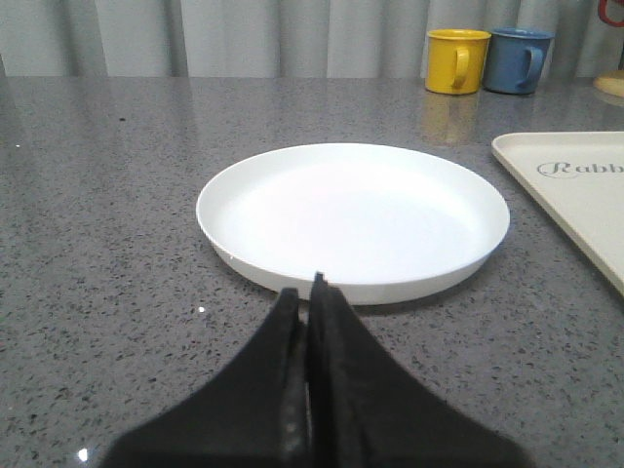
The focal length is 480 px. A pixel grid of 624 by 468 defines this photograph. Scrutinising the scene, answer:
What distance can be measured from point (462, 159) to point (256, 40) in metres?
0.38

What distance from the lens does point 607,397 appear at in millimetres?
182

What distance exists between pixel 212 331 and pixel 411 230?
0.14 m

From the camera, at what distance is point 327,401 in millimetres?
82

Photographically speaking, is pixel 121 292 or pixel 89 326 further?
pixel 121 292

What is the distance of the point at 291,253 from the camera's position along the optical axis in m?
0.27

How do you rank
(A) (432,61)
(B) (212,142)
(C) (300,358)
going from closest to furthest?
(C) (300,358)
(B) (212,142)
(A) (432,61)

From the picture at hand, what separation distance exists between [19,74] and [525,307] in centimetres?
74.2

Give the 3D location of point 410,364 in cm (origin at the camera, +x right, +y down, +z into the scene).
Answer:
(4.0, 6.3, 19.8)

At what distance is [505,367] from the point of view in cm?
19.7

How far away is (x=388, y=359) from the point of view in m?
0.08

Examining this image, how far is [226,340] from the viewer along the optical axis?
210 millimetres

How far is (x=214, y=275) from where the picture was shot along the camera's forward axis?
0.835ft

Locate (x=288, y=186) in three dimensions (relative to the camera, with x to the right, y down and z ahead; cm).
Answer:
(-1.8, -1.9, 35.1)

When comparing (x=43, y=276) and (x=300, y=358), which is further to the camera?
(x=43, y=276)

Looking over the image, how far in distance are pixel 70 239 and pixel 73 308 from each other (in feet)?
0.23

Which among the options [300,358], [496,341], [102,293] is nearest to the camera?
[300,358]

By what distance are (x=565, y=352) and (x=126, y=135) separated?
1.334 feet

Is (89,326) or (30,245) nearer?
(89,326)

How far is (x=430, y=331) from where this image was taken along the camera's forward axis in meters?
0.22

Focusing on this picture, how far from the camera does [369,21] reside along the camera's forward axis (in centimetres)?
65.4

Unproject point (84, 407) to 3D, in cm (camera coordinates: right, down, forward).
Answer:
(-8.5, 7.2, 17.9)

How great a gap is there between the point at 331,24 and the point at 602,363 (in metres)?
0.57
